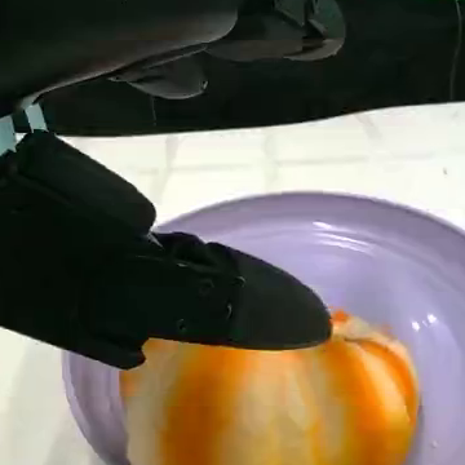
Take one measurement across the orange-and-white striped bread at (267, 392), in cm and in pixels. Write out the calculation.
True size ≈ 9.7 cm
Edge pixels: (122, 392), (417, 392)
Apparent size = 417 - 122 = 295 px
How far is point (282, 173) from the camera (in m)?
0.40
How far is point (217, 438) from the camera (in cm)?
14.1
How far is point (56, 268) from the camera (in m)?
0.09
